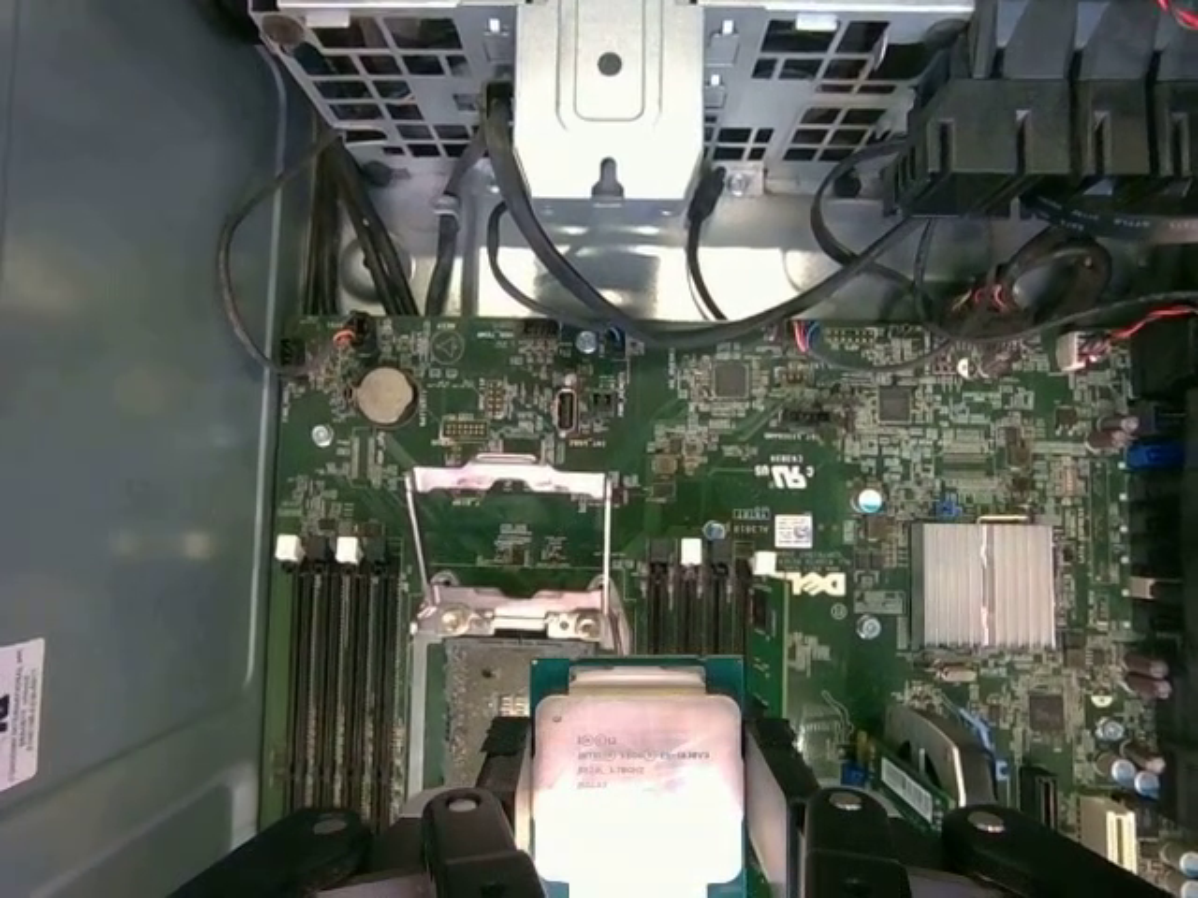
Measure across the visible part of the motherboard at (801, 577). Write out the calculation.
Actual span ≈ 29.2 cm
Edge pixels: (275, 567), (1123, 584)
Span in pixels = √((1123 - 275)² + (584 - 567)²) = 848 px
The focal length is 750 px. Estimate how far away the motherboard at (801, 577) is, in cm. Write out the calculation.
Distance = focal length × actual span / span in pixels = 750 × 29.2 / 848 = 25.8 cm
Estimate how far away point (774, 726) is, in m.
0.146
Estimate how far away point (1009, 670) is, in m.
0.254
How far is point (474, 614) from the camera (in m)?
0.255
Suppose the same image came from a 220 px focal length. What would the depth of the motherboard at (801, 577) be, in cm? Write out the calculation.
Distance = focal length × actual span / span in pixels = 220 × 29.2 / 848 = 7.6 cm
